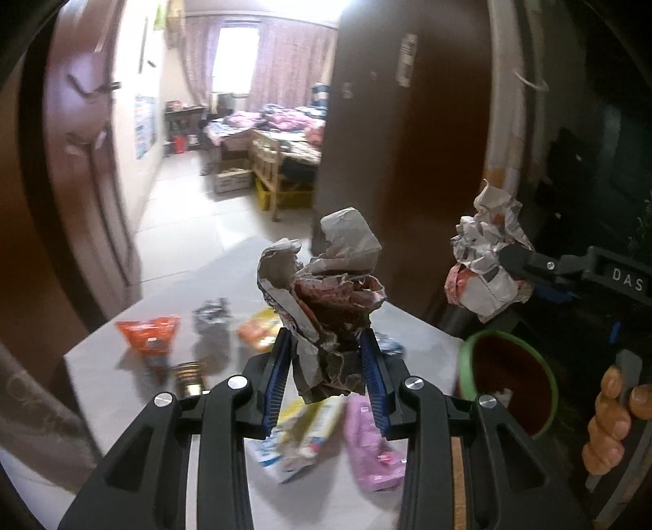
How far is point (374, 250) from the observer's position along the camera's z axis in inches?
4.47

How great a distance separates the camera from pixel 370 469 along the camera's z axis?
0.220 metres

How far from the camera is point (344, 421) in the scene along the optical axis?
0.293 meters

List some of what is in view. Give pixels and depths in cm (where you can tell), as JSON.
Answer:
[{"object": "white-yellow carton", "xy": [302, 432], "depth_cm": 22.8}, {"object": "crumpled brown-and-grey paper ball", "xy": [326, 285], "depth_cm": 10.9}, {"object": "brown door", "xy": [78, 163]}, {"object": "pink packet", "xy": [371, 444], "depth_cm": 24.3}, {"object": "orange packet", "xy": [149, 332], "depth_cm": 29.2}, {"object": "white table", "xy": [102, 367]}]

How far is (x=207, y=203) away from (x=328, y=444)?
1.953m

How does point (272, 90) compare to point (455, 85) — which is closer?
point (455, 85)

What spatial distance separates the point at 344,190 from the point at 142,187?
1.820 meters

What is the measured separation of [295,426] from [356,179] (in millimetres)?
838

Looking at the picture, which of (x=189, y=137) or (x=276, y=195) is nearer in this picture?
(x=276, y=195)

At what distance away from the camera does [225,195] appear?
6.213ft

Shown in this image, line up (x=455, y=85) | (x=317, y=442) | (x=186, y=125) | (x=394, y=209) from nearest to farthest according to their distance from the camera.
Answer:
(x=317, y=442)
(x=455, y=85)
(x=394, y=209)
(x=186, y=125)

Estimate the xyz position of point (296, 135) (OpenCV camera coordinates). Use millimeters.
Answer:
(-293, -1311, 2078)

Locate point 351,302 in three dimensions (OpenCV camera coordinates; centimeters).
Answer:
(1.0, 1.2, 11.1)

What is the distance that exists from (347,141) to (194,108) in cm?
380.1

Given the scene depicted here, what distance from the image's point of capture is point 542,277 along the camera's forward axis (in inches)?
4.32

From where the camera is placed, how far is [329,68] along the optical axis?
350.0cm

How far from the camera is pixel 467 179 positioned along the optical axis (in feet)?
1.218

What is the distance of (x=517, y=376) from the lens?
1.277 feet
